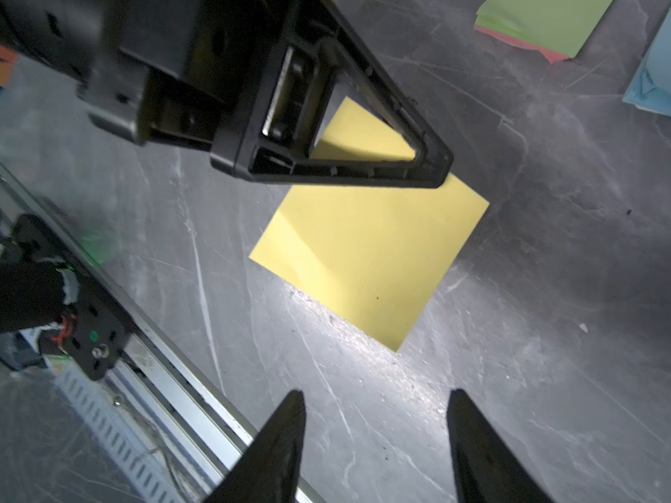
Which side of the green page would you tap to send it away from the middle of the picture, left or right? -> left
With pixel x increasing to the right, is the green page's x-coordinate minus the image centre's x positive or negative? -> positive
